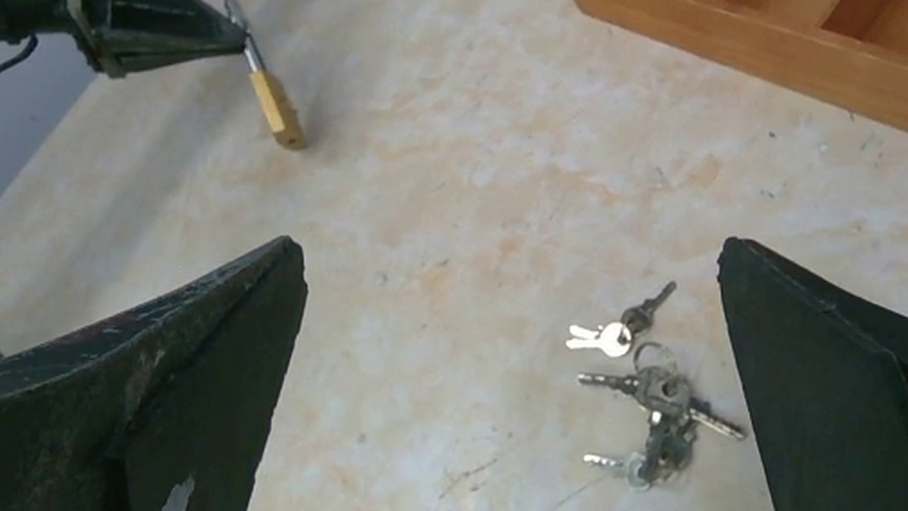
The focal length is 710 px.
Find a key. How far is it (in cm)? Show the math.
Pixel: (612, 340)
Endpoints: (569, 340), (630, 340)
Apparent size = 630 - 569 = 61 px
Physical size ≈ 3.0 cm
Distance from the camera = focal length × physical size / apparent size = 710 × 3.0 / 61 = 34.9 cm
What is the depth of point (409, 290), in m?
0.40
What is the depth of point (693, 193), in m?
0.35
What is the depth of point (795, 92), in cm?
36.0
